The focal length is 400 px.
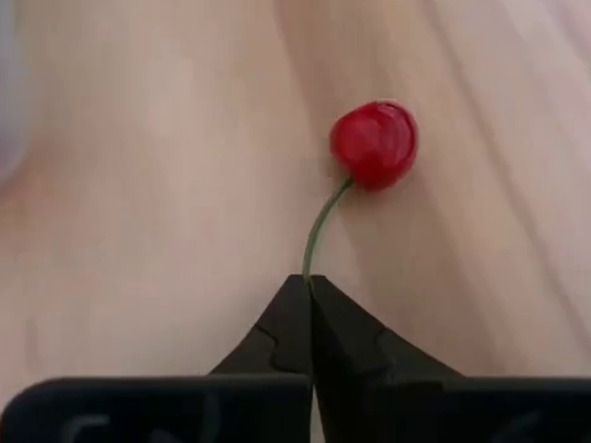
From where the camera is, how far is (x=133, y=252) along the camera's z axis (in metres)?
0.119

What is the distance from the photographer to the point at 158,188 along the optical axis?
125 mm

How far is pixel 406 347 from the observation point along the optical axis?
68 millimetres

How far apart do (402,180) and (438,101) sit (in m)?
0.030

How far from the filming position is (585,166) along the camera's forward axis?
12.5cm

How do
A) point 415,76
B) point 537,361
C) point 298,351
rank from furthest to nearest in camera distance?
point 415,76 > point 537,361 > point 298,351

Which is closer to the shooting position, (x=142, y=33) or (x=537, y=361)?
(x=537, y=361)

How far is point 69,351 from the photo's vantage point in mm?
112

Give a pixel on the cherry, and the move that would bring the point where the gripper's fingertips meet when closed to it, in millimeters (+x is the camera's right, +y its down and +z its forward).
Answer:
(376, 145), offset (16, -39, -3)

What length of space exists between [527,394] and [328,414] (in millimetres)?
57

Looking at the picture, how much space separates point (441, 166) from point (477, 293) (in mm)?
39

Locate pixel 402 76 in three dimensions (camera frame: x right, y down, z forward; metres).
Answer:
(0.035, -0.048, 0.134)

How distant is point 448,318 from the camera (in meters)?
0.114

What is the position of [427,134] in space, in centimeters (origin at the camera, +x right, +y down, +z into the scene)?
(4.2, -2.7, 12.8)

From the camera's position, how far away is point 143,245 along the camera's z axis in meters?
0.120

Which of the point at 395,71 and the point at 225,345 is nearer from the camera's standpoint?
the point at 225,345

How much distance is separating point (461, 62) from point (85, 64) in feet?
0.423

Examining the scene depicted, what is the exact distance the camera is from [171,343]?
112 millimetres
